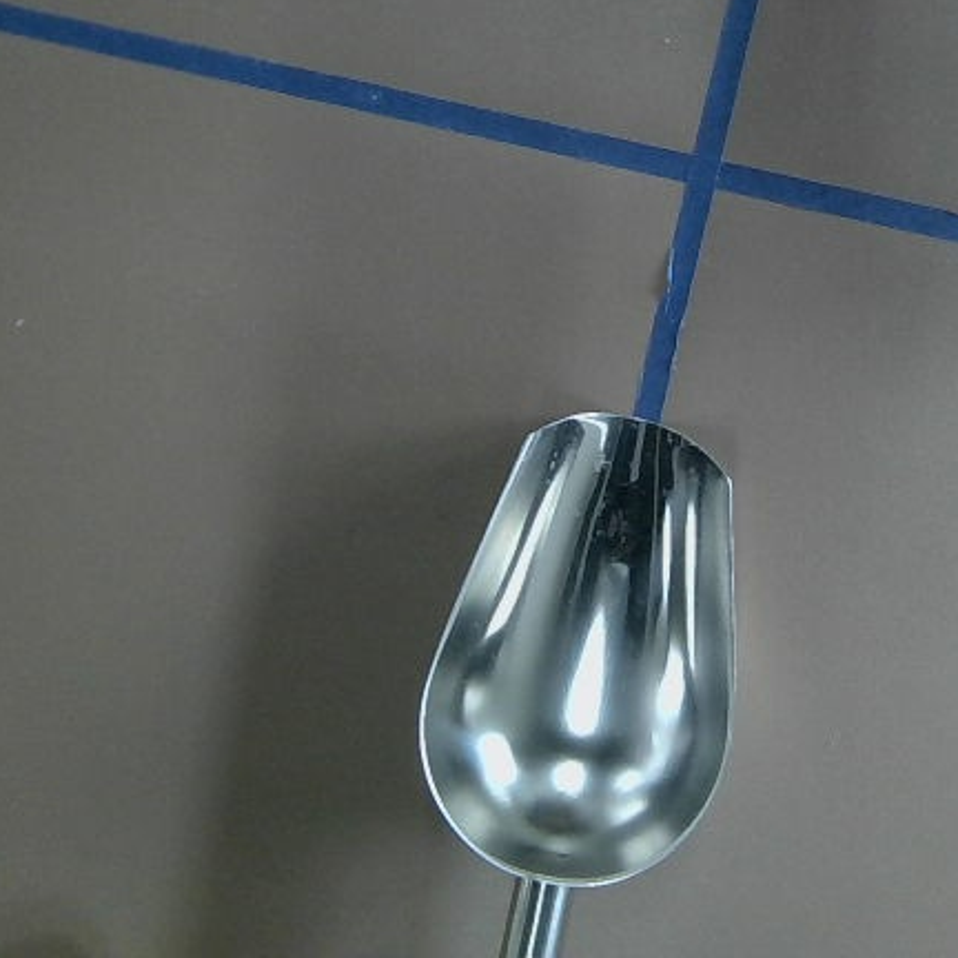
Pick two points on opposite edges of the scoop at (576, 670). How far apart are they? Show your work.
Actual span: about 14.9 cm
Edge pixels: (576, 415), (576, 885)
Span in the image = 885 - 415 = 470 px
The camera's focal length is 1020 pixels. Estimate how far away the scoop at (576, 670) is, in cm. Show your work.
Distance from the camera = focal length * actual span / span in the image = 1020 * 14.9 / 470 = 32.3 cm
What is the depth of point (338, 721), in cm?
36.4
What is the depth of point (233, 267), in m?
0.363
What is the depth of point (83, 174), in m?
0.363
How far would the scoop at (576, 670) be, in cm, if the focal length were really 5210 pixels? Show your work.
Distance from the camera = focal length * actual span / span in the image = 5210 * 14.9 / 470 = 165.2 cm
